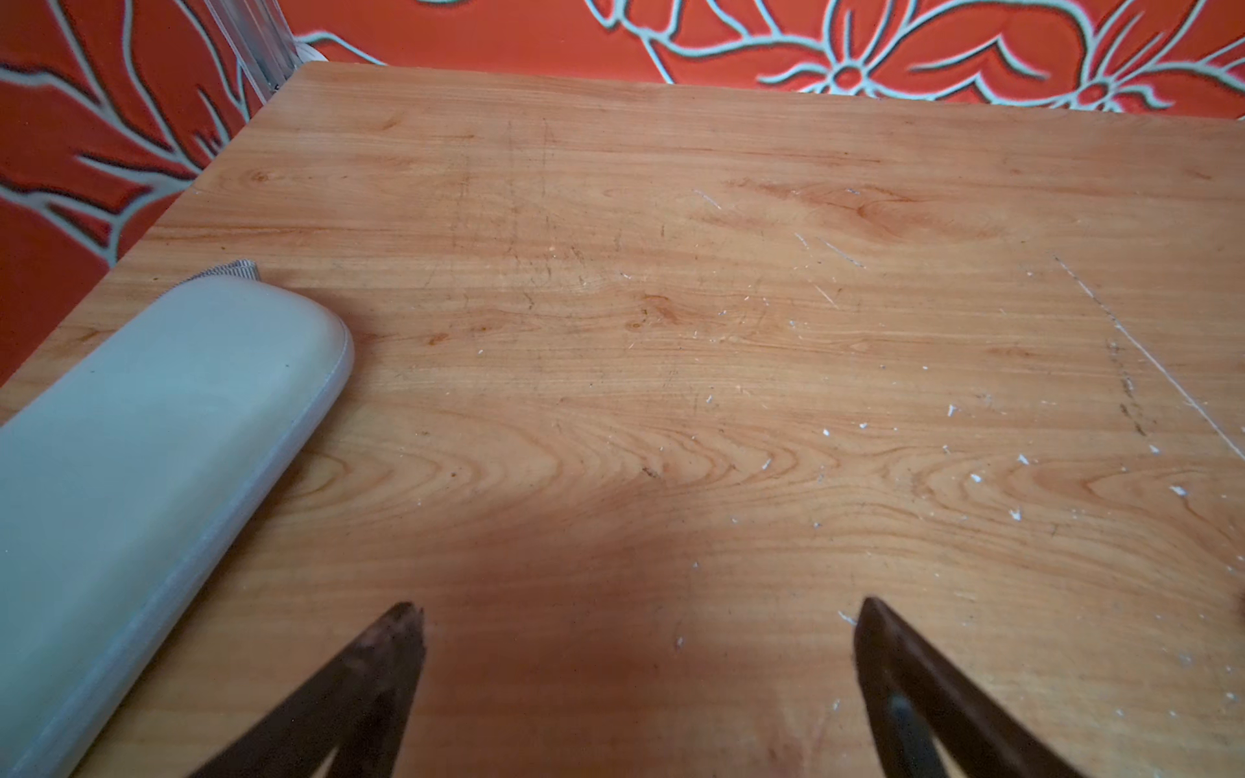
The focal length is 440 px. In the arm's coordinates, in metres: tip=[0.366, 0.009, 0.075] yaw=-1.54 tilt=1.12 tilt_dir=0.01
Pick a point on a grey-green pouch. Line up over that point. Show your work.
Grey-green pouch: at (155, 471)
Where the gripper would land: (622, 659)
Error right in the image ≈ -0.139 m
Error up in the image ≈ 0.040 m
Image right, in the arm's axes = (cos(yaw), sin(yaw)) = (cos(-1.54), sin(-1.54)) = (0.031, -1.000)
Image up, in the arm's axes = (-sin(yaw), cos(yaw)) = (1.000, 0.031)
Move = error right × image right + error up × image up = -0.139 × (0.031, -1.000) + 0.040 × (1.000, 0.031) = (0.036, 0.140) m
New position = tip + move = (0.366, 0.009) + (0.036, 0.140) = (0.402, 0.149) m
Distance to move = √(0.036² + 0.140²) = 0.145 m
Lined up before moving (within 0.02 m)? 0.145 ≥ 0.02, so no
